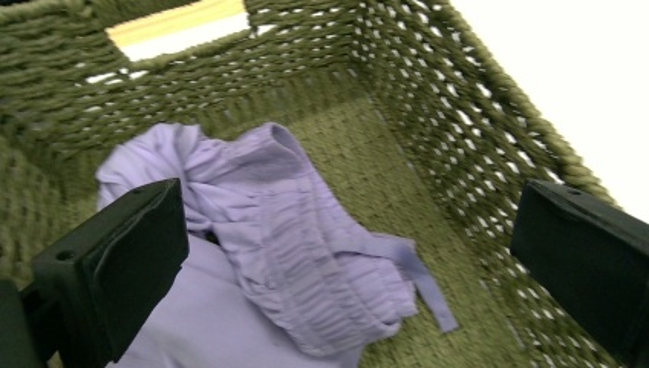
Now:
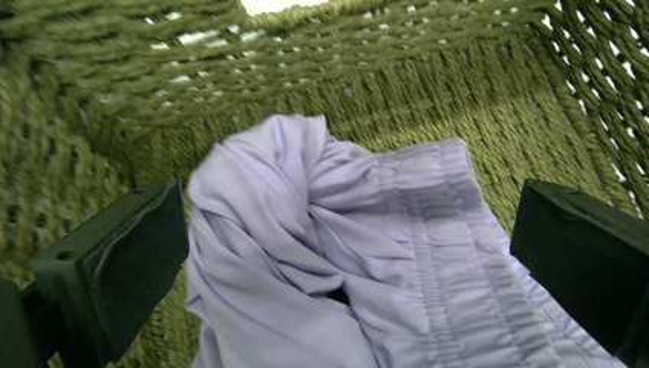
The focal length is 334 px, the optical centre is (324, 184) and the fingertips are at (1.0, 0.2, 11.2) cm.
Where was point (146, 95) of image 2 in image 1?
[69, 122]
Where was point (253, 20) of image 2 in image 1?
[135, 64]
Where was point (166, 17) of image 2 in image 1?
[74, 66]
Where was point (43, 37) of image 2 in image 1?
out of view
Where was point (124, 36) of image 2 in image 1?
[47, 79]
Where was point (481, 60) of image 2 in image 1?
[318, 81]
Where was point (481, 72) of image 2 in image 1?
[318, 89]
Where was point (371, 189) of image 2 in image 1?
[222, 161]
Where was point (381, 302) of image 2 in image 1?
[234, 233]
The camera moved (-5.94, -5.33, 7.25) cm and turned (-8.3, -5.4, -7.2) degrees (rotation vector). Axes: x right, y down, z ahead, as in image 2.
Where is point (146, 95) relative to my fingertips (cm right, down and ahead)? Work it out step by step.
Match in image 1: (69, 122)
Lens distortion: small
Corrected for the turn = (69, 122) rotated by (8.3, 5.4, 7.2) degrees = (118, 47)
Disparity in y = 47 - 95 = -48 px
Pixels from centre = 47 - 184 = -137 px
Depth = (focal length * move down - pixels from centre * move ahead) / disparity = (334 * (-5.33) - (-137) * 7.25) / (-48) = (-1780.22 - (-993.25)) / (-48) = -786.97 / (-48) = 16.4 cm
Right of the camera ~ -8.9 cm
Down from the camera ~ -4.4 cm
From the fingertips = (right, down, depth) - fingertips = (-8.9, -4.4, 16.4) - (1.0, 0.2, 11.2) = (-9.9, -4.6, 5.2) cm
Is that point where the fingertips would close? no
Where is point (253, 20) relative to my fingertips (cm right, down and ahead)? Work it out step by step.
Match in image 1: (135, 64)
Lens distortion: small
Corrected for the turn = (135, 64) rotated by (8.3, 5.4, 7.2) degrees = (183, -9)
Disparity in x = 183 - 253 = -70 px
Pixels from centre = 183 - 324 = -141 px
Depth = (focal length * move right - pixels from centre * move ahead) / disparity = (334 * (-5.94) - (-141) * 7.25) / (-70) = (-1983.96 - (-1022.25)) / (-70) = -961.71 / (-70) = 13.7 cm
Right of the camera = (x - centre x) * depth / focal length = (253 - 324) * 13.7 / 334 = -2.9 cm
Down from the camera = (y - centre y) * depth / focal length = (20 - 184) * 13.7 / 334 = -6.7 cm
From the fingertips = (right, down, depth) - fingertips = (-2.9, -6.7, 13.7) - (1.0, 0.2, 11.2) = (-3.9, -6.9, 2.5) cm
Is that point where the fingertips would close? no
